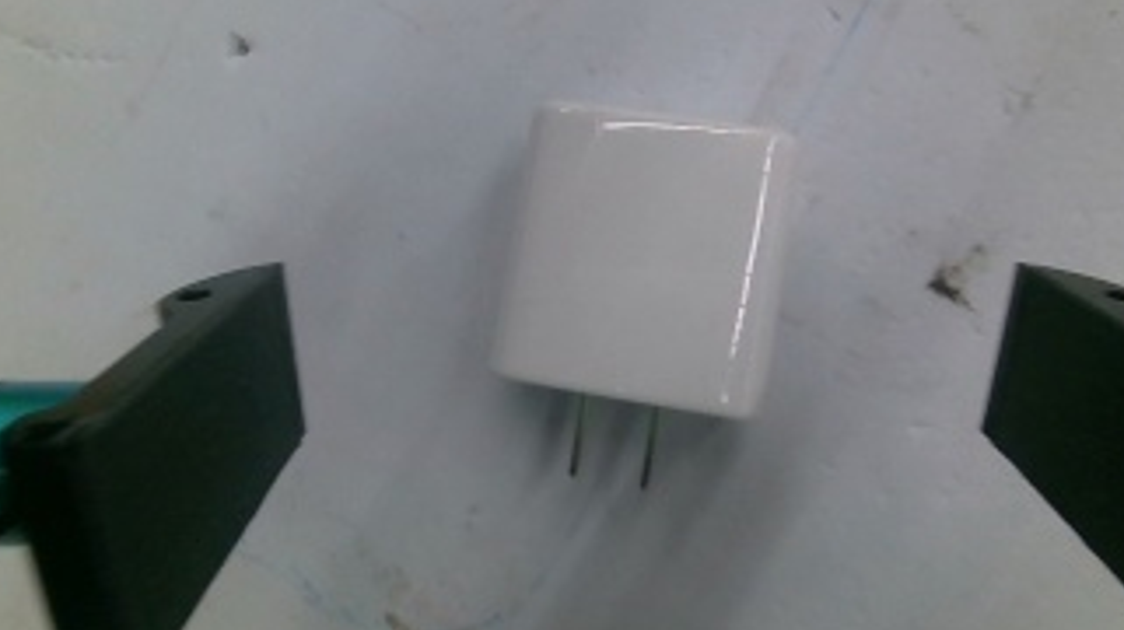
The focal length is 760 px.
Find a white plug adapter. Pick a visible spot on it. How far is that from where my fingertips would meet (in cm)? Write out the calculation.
Where the fingertips would meet: pixel (639, 337), depth: about 11.4 cm
White plug adapter: pixel (642, 260), depth: about 12.3 cm
Forward = object depth - fingertip depth = 12.3 - 11.4 = 0.9 cm
Right of the fingertips: about 0.1 cm
Down from the fingertips: about -1.2 cm
Distance = sqrt(forward^2 + right^2 + down^2) = sqrt(0.9^2 + 0.1^2 + (-1.2)^2) = 1.5 cm
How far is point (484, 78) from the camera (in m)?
0.15
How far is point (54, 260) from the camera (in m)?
0.16
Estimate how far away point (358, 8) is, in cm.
16.0
